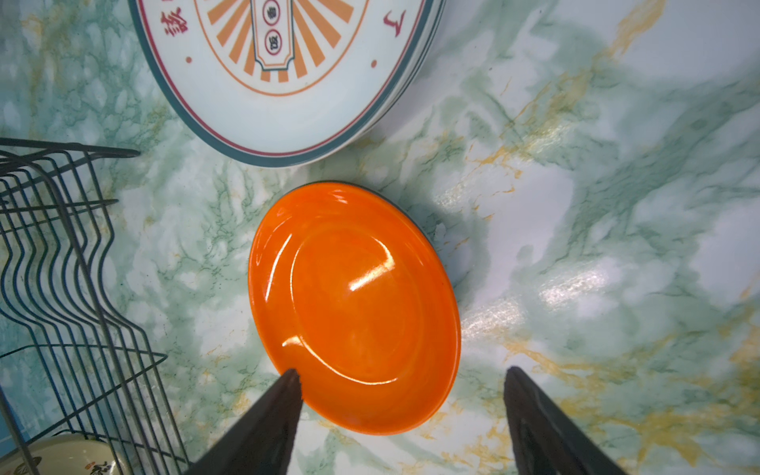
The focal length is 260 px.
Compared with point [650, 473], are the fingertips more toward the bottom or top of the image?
top
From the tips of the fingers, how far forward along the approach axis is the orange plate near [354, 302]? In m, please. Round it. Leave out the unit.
0.07
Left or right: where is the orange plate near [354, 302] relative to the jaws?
left
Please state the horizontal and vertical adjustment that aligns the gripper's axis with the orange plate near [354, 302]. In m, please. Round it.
0.03 left / 0.03 down
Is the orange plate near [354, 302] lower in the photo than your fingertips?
no
